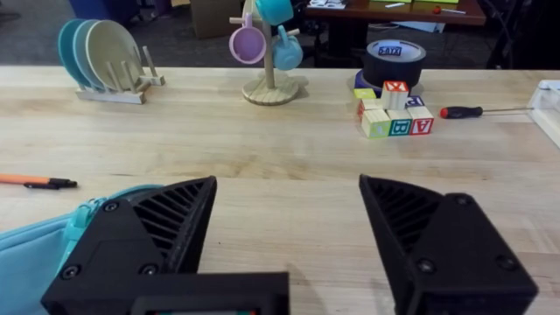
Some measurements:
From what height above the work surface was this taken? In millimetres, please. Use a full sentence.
The lens's height over the work surface is 286 mm.
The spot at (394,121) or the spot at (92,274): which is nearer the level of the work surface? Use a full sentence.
The one that's lower is the spot at (394,121).
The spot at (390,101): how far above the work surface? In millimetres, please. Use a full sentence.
Measured up from the work surface, the spot at (390,101) is at 43 mm.
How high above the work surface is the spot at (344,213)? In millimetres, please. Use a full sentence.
The spot at (344,213) is 0 mm above the work surface.
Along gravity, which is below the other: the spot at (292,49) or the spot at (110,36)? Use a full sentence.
The one that's lower is the spot at (292,49).
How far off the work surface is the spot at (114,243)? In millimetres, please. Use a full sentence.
The spot at (114,243) is 205 mm above the work surface.
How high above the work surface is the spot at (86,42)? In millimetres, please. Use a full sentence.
Measured up from the work surface, the spot at (86,42) is at 102 mm.
